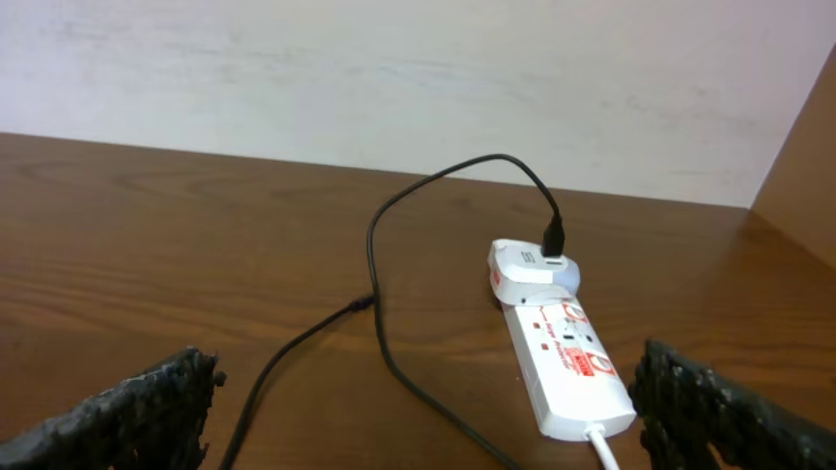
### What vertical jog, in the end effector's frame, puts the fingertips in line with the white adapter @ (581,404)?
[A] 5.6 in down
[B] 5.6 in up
A

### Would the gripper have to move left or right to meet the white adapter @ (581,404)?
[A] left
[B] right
B

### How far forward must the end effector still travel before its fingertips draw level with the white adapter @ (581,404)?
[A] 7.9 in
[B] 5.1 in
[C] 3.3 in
B

